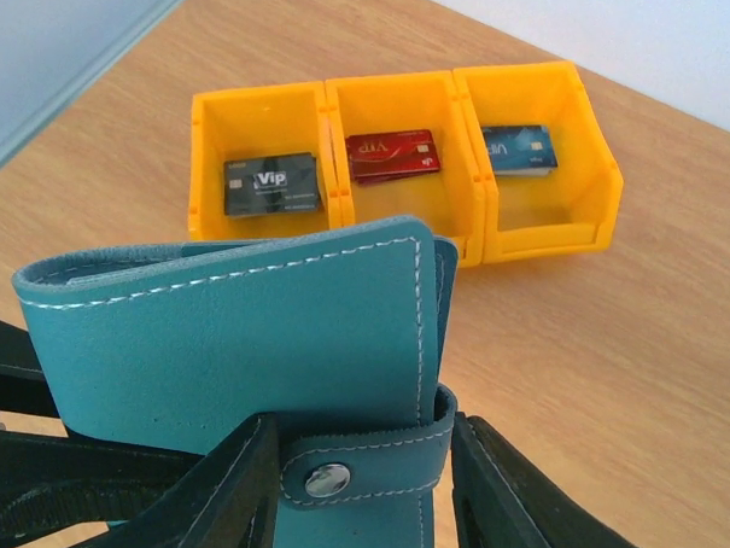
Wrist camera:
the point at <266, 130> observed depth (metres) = 0.459
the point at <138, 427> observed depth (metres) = 0.085
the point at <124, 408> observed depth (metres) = 0.082
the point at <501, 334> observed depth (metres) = 0.427
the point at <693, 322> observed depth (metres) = 0.437
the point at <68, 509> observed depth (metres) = 0.078
